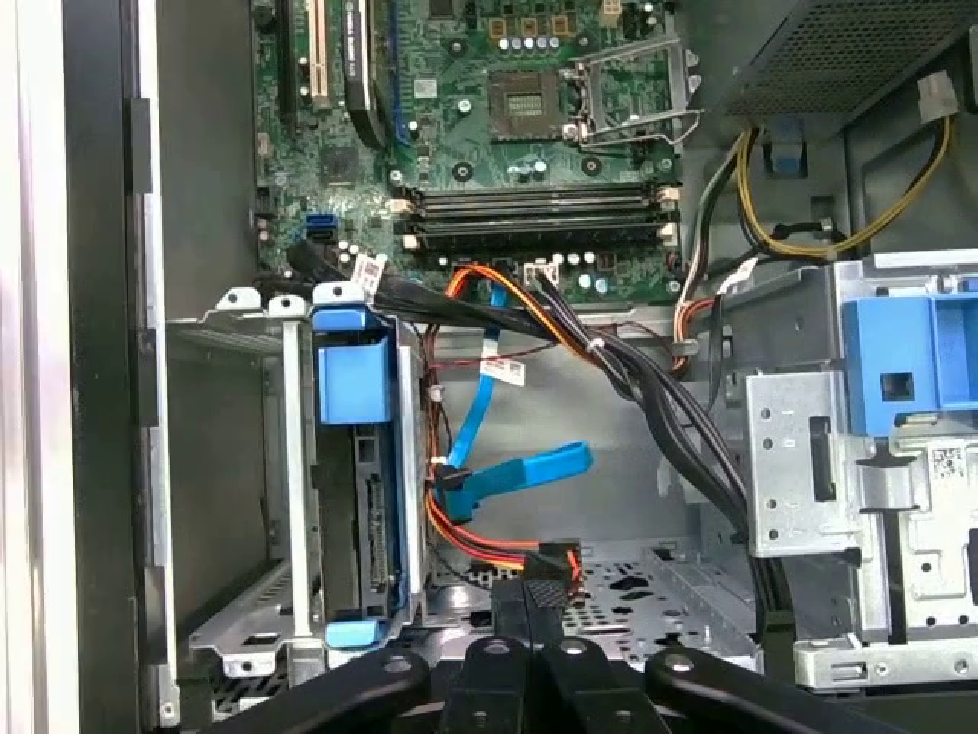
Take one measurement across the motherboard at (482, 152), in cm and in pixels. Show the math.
Actual span ≈ 24.3 cm
Edge pixels: (257, 152), (677, 152)
Apparent span = 677 − 257 = 420 px
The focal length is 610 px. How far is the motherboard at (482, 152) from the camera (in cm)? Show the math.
Depth = focal length × actual span ÷ apparent span = 610 × 24.3 ÷ 420 = 35.3 cm
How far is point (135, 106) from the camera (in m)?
0.196
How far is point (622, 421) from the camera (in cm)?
36.4
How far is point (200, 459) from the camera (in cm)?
26.7
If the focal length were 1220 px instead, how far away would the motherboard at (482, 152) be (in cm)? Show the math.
Depth = focal length × actual span ÷ apparent span = 1220 × 24.3 ÷ 420 = 70.6 cm
